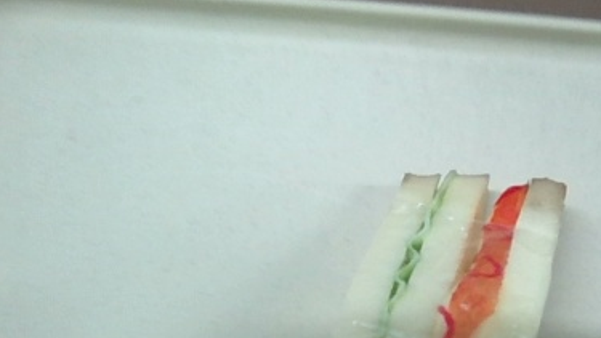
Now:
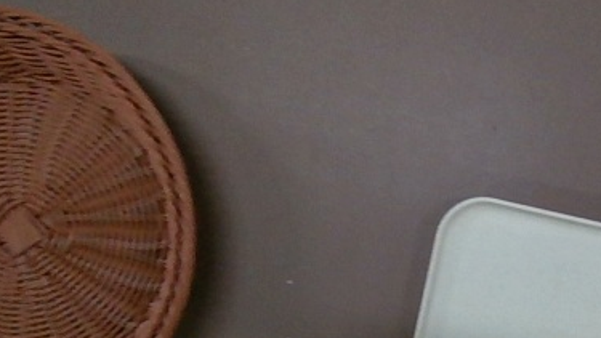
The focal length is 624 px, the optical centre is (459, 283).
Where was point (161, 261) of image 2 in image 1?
out of view
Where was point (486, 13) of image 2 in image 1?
out of view
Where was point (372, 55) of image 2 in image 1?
out of view
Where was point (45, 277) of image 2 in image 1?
out of view
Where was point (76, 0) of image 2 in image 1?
out of view
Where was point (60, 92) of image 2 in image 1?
out of view
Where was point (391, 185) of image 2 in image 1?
out of view
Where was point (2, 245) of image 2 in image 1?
out of view
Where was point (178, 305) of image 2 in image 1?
out of view
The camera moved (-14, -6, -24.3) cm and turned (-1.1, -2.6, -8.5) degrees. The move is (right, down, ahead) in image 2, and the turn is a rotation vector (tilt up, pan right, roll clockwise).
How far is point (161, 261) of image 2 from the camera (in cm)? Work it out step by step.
Same point in image 1: out of view, so can't triangulate
Depth: about 44.6 cm
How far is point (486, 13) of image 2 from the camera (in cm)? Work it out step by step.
Same point in image 1: out of view, so can't triangulate
Depth: about 44.2 cm
